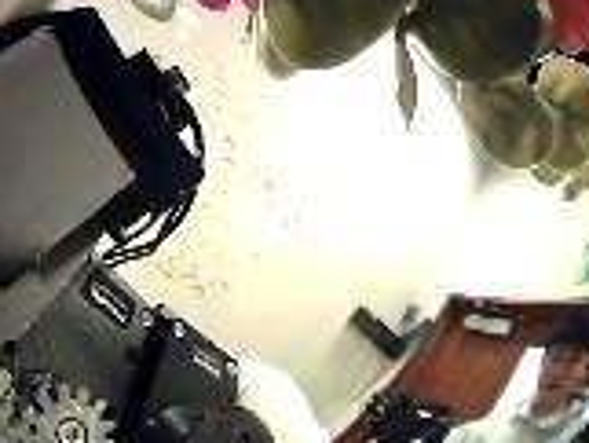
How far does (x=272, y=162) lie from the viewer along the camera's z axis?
1320 millimetres

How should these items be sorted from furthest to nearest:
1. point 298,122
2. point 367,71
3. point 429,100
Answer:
point 429,100 > point 367,71 > point 298,122

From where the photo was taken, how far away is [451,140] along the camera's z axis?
1902mm

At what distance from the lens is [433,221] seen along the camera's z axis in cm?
178.1

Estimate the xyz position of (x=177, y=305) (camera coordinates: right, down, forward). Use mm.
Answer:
(-470, 384, 1156)

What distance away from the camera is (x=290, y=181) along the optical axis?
136.0 cm

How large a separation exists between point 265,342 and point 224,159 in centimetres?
87.2

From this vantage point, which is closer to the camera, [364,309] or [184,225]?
[184,225]

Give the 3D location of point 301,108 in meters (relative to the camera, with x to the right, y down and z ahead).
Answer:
(0.052, -0.581, 1.386)

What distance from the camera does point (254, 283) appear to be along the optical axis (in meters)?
1.296

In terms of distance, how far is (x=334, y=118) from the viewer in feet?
4.826

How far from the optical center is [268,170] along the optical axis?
51.63 inches

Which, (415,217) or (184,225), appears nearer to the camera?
(184,225)

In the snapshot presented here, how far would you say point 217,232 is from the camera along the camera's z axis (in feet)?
3.996

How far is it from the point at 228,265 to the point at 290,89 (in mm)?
932

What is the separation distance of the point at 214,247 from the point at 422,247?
124.1 cm

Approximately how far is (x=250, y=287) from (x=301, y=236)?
33.4 centimetres

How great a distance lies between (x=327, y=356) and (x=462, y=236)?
46.29 inches

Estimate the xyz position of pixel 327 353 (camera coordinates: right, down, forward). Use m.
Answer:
(0.183, 0.686, 1.468)

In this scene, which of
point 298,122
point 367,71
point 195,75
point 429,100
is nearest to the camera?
point 195,75

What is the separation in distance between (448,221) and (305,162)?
1.128 m

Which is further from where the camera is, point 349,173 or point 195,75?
point 349,173

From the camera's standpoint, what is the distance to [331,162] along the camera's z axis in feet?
4.785
